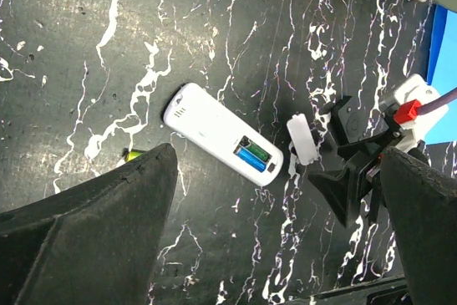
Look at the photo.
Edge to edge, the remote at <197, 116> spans 4.4cm.
